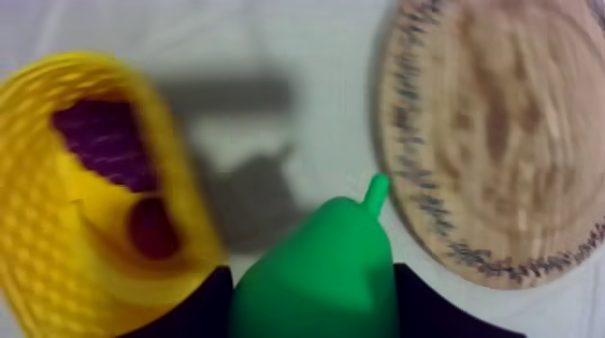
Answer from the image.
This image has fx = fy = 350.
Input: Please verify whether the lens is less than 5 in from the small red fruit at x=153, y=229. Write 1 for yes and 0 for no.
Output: 0
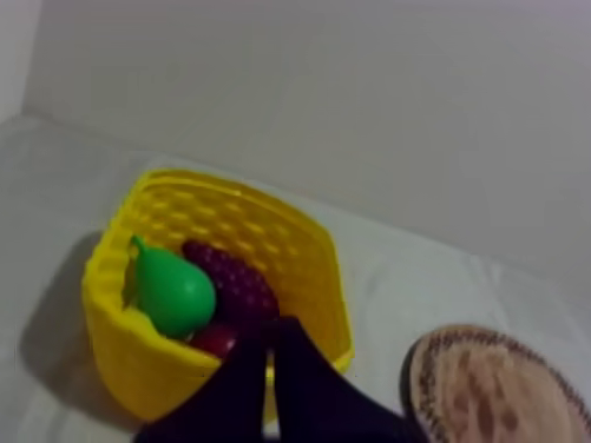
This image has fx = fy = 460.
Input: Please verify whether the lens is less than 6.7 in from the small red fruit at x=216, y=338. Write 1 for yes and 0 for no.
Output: 0
